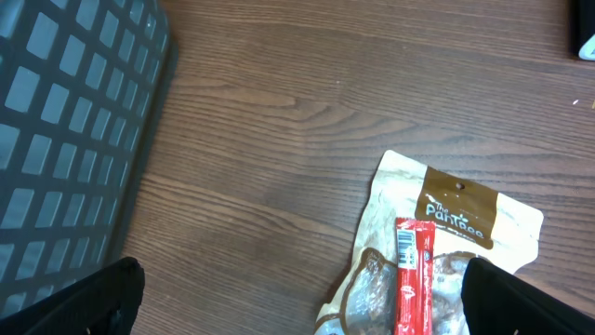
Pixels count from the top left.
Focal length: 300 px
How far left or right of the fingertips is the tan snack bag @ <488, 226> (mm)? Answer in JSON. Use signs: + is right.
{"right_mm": 171}
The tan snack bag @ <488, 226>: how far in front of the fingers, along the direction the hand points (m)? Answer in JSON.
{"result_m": 0.150}
